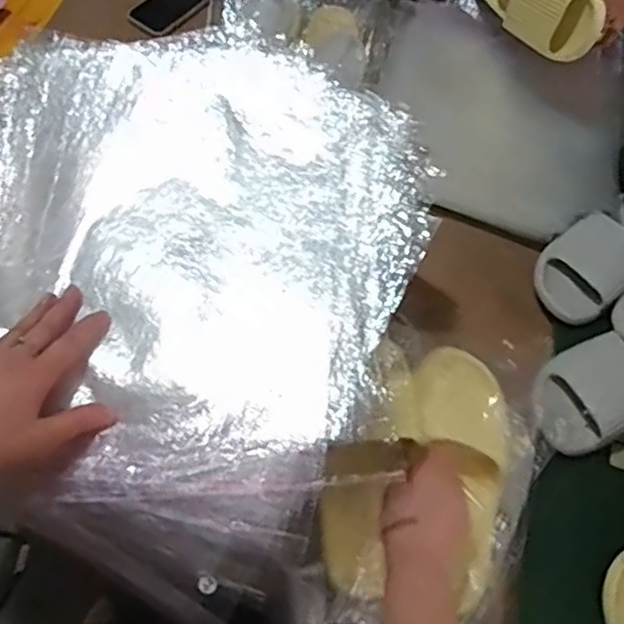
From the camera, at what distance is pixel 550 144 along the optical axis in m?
0.98

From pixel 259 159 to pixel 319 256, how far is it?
126 millimetres

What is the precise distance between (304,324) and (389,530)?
0.20 m

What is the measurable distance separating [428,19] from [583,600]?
888 mm

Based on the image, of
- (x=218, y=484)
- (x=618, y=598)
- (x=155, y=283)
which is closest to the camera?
(x=218, y=484)

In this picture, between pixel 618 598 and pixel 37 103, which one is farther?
pixel 618 598

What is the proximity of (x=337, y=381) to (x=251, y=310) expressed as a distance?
0.10 metres

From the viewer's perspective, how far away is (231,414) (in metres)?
0.51

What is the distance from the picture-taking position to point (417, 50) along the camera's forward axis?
105.3 centimetres

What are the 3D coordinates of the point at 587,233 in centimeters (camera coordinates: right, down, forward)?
(37.7, -10.8, 86.4)

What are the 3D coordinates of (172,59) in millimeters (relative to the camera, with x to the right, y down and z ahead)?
(-148, -266, 646)

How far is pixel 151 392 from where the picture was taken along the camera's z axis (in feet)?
1.71

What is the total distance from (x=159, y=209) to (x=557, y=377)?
1.702 feet

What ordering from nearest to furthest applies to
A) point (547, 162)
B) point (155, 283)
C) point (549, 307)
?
point (155, 283) < point (549, 307) < point (547, 162)

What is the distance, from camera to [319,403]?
50.7 centimetres

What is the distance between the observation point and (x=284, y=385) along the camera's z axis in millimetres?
516

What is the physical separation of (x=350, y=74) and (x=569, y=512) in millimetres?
667

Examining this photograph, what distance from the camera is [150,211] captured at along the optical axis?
59.5cm

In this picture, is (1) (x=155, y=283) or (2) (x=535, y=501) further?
(2) (x=535, y=501)

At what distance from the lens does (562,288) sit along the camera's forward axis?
84.7 centimetres

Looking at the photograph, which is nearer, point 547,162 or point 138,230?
point 138,230

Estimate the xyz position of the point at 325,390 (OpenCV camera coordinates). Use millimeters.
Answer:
(10, 62, 511)

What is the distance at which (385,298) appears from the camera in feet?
1.84
